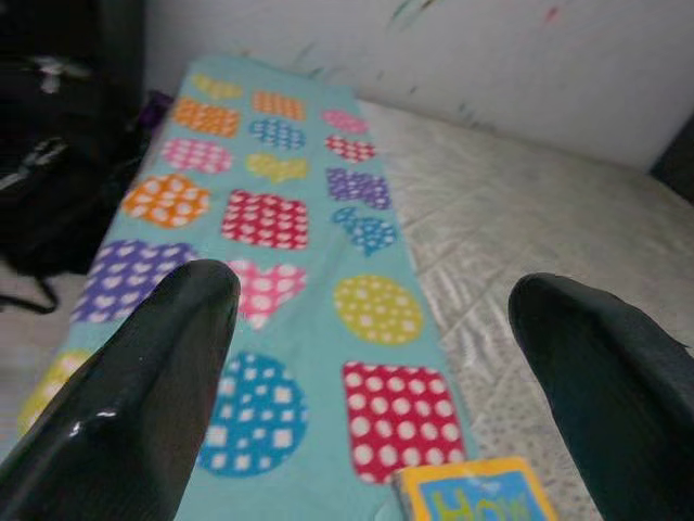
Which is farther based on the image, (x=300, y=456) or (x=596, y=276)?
(x=596, y=276)

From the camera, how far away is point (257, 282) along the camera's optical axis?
60.4 cm

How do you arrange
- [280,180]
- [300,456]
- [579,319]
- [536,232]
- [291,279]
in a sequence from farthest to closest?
[536,232] > [280,180] > [291,279] > [300,456] > [579,319]

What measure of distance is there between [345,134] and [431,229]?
0.39 metres

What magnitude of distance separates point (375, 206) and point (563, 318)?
0.80 m

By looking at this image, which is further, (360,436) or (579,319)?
(360,436)

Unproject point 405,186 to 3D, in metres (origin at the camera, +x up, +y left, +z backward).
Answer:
(0.166, -0.124, -0.997)

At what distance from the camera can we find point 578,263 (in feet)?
3.13

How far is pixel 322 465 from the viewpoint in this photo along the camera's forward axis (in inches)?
17.09

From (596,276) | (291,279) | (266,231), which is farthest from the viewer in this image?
(596,276)

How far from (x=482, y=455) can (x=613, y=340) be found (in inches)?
19.37

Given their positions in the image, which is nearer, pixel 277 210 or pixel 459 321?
pixel 459 321

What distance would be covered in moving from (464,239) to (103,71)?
84.6 cm

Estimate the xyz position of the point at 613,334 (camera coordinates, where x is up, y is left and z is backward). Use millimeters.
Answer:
(-12, -42, -71)

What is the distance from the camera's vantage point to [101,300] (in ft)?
1.64

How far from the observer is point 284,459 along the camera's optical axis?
1.399ft

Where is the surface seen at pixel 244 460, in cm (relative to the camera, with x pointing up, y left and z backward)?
(-18.9, 9.9, -41.4)

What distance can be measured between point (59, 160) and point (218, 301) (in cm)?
112.8

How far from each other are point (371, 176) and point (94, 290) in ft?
2.03

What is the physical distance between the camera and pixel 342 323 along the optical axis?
59.1 centimetres

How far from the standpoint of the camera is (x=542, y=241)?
0.99 m

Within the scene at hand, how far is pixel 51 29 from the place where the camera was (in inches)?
34.31

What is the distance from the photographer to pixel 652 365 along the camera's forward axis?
2.49 inches
